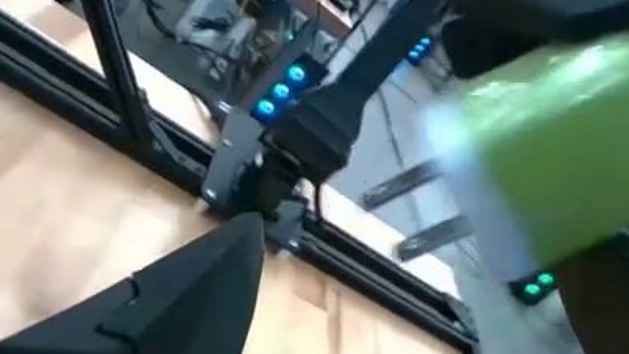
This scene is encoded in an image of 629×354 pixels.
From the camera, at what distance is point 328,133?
1.678 feet

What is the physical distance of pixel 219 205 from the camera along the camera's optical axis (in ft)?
1.772

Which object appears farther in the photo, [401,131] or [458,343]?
[401,131]

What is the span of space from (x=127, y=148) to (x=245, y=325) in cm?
46.7

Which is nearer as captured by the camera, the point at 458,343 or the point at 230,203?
the point at 230,203

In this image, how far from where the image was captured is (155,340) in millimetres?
66

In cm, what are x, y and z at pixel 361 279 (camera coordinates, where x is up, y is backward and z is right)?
(-12.5, -62.5, 5.9)

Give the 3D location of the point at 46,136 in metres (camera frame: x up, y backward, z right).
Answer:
(0.037, -0.481, -0.241)

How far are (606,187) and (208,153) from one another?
537 millimetres

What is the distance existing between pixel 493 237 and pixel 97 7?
1.489ft

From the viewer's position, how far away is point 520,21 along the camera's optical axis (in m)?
0.112

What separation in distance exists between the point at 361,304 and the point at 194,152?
0.267m

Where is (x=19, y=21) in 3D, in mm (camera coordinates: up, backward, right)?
(167, -561, -312)

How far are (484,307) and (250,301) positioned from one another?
3.301 metres

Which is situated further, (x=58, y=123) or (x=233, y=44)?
(x=233, y=44)

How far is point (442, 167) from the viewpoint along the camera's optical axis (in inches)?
3.20

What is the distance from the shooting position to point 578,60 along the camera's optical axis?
0.262 ft

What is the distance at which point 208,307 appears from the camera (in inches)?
3.19

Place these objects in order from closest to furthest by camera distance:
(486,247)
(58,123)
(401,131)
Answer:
1. (486,247)
2. (58,123)
3. (401,131)

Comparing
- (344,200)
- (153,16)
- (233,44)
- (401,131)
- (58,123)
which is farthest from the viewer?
(401,131)

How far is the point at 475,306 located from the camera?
3.036 metres

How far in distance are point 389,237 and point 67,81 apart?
1.565ft

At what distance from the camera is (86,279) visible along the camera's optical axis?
0.408m
